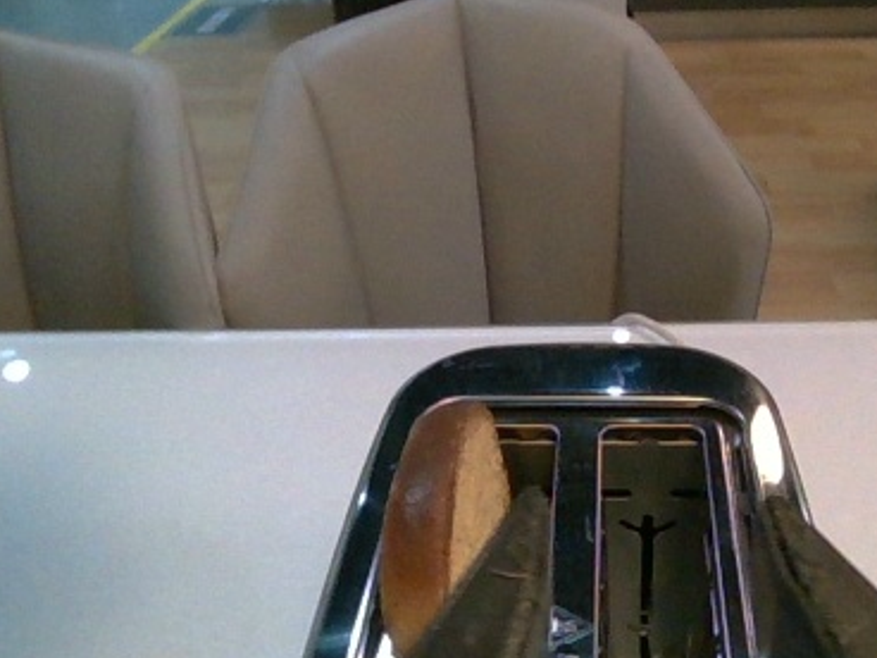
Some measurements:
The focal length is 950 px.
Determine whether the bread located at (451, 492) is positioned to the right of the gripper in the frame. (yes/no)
no

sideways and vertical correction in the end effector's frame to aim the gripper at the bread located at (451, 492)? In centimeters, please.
4.0 centimeters to the left / 10.0 centimeters down

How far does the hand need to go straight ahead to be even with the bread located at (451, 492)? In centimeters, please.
approximately 12.1 centimeters

